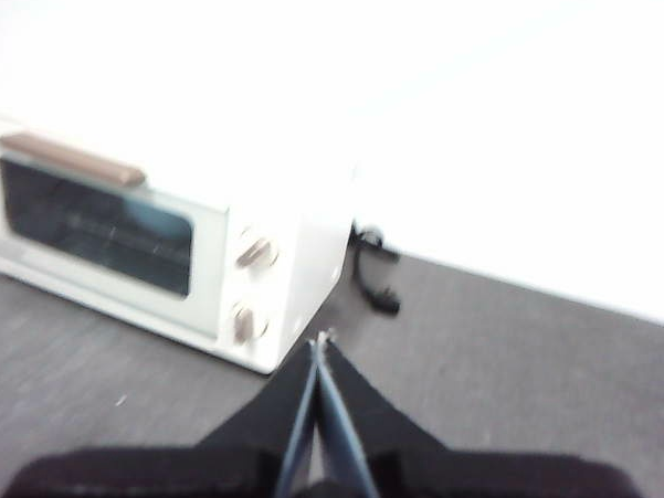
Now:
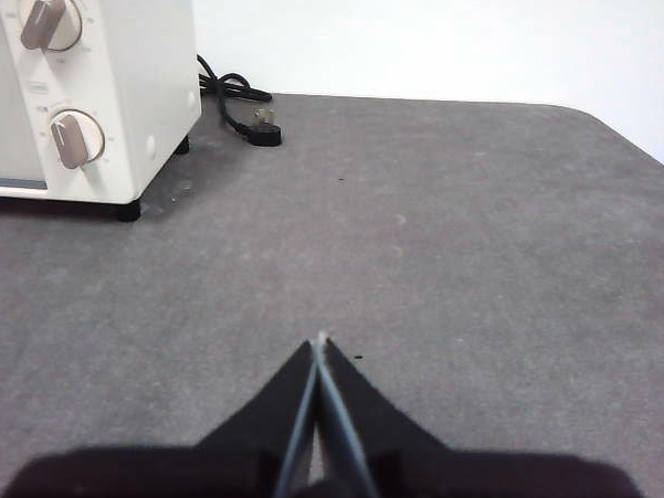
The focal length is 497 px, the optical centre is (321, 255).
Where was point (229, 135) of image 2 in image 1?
[356, 294]
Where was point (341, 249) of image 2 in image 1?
hidden
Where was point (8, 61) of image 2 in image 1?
[220, 265]
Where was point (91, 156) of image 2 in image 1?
[255, 336]
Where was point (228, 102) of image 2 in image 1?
[362, 258]
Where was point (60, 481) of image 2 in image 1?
on the gripper
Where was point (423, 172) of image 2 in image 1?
[519, 381]
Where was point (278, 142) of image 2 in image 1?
[396, 314]
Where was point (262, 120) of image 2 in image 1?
[386, 293]
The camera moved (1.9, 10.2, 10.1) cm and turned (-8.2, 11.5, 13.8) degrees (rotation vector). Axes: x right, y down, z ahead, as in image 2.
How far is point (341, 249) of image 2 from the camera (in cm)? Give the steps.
Same point in image 1: hidden, so can't triangulate
Estimated depth ≈ 38.9 cm
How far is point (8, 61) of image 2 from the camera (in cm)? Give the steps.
Same point in image 1: (220, 265)
Lens distortion: small
Without the rotation = (220, 265) rotated by (8.2, -11.5, -13.8) degrees = (107, 231)
Parallax in y = 231 - 61 = 170 px
Pixels from centre = 231 - 255 = -24 px
Depth = (focal length × move down - pixels from centre × move ahead) / parallax = (497 × 10.2 - (-24) × 10.1) / 170 = (5069.4 - (-242.4)) / 170 = 5311.8 / 170 = 31.2 cm
